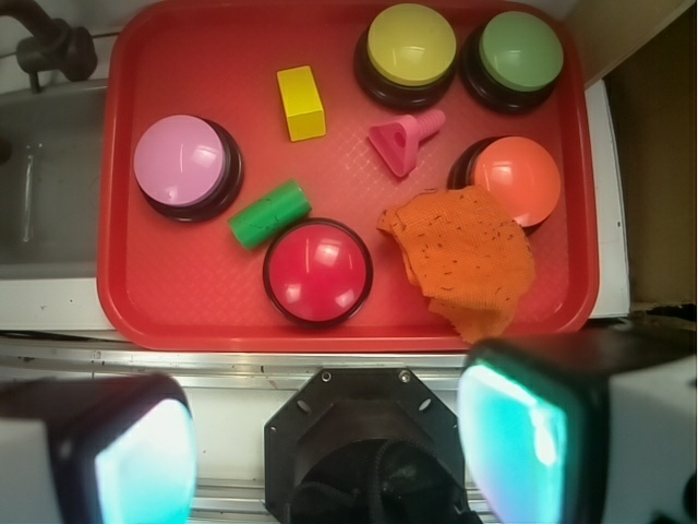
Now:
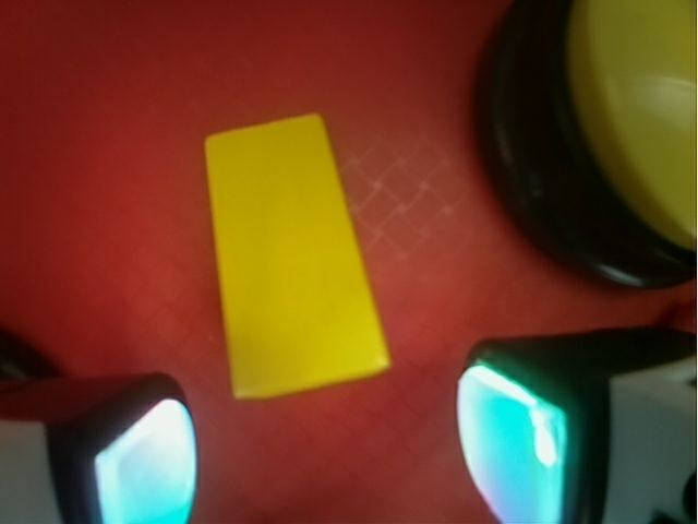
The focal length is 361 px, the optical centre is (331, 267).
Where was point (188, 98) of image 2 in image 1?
[269, 64]
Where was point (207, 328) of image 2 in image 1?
[274, 128]
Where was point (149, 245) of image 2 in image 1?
[256, 105]
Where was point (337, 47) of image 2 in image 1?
[314, 49]
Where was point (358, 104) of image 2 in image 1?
[320, 64]
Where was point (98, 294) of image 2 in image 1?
[239, 119]
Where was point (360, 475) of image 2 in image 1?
[321, 172]
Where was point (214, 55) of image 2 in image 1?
[277, 52]
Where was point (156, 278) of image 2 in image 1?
[258, 115]
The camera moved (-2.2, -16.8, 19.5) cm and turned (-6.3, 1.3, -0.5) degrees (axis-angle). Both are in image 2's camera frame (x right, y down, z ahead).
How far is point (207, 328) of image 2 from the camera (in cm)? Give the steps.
In image 1: (274, 128)
Lens distortion: small
Corrected for the turn = (274, 128) rotated by (6.3, -1.3, 0.5) degrees = (264, 79)
Shift in y = 79 - 328 = -249 px
Pixels from centre = 79 - 267 = -188 px
Depth = (focal length * move down - pixels from centre * move ahead) / shift = (361 * (-16.8) - (-188) * 19.5) / (-249) = (-6064.8 - (-3666)) / (-249) = -2398.8 / (-249) = 9.6 cm
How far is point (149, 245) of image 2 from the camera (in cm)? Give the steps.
In image 1: (256, 105)
Lens distortion: small
Corrected for the turn = (256, 105) rotated by (6.3, -1.3, 0.5) degrees = (244, 53)
Shift in y = 53 - 245 = -192 px
Pixels from centre = 53 - 267 = -214 px
Depth = (focal length * move down - pixels from centre * move ahead) / shift = (361 * (-16.8) - (-214) * 19.5) / (-192) = (-6064.8 - (-4173)) / (-192) = -1891.8 / (-192) = 9.9 cm
